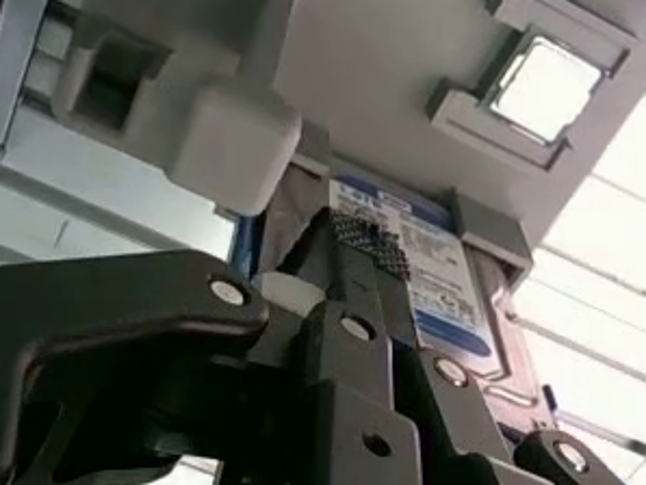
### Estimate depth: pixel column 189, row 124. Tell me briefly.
Close to 22.0 cm.

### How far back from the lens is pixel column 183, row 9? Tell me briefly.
The depth is 34.6 cm.

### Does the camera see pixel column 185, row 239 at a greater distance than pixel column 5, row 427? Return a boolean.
true

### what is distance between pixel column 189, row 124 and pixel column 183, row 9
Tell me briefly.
That's roughly 14.2 cm.

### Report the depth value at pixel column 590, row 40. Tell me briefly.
That's 34.0 cm.

